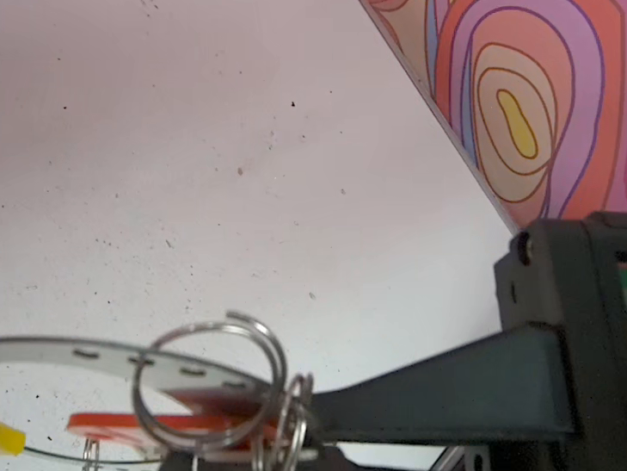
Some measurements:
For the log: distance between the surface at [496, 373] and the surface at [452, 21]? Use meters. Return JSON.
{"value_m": 0.741}
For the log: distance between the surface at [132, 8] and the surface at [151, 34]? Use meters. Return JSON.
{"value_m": 0.035}
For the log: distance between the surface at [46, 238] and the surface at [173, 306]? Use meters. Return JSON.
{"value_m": 0.120}
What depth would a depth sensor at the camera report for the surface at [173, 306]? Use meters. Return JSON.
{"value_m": 0.505}
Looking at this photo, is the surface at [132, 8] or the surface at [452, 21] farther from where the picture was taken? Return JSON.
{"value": "surface at [452, 21]"}
